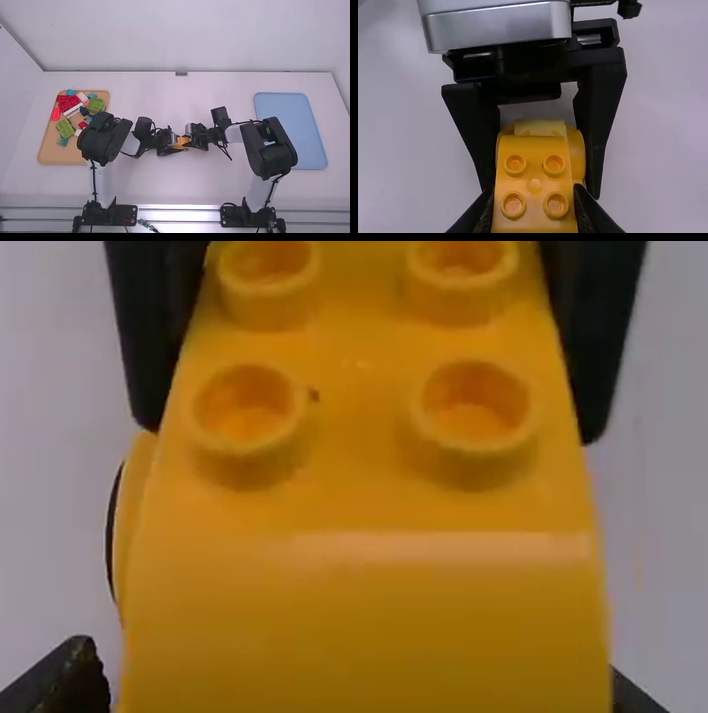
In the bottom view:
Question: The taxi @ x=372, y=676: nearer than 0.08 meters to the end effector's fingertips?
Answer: Yes.

